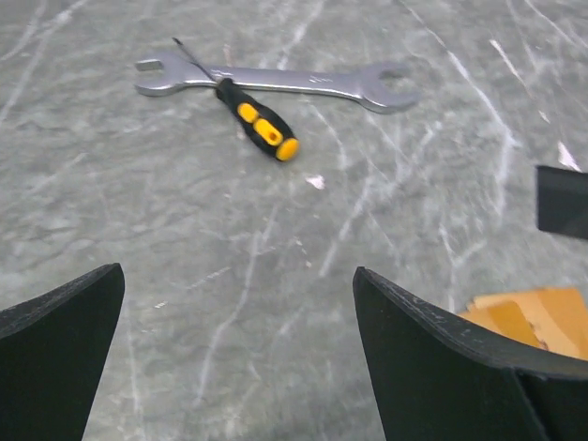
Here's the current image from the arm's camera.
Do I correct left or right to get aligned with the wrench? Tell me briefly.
The wrench? right.
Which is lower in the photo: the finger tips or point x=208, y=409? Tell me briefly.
Point x=208, y=409 is lower in the photo.
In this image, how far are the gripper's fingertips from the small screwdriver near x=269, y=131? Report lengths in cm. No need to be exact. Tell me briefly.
Around 15 centimetres to the small screwdriver.
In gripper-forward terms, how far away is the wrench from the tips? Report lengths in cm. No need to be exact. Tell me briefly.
Close to 21 centimetres.
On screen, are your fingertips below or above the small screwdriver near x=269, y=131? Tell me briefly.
The fingertips appear below the small screwdriver near x=269, y=131 in the photo.
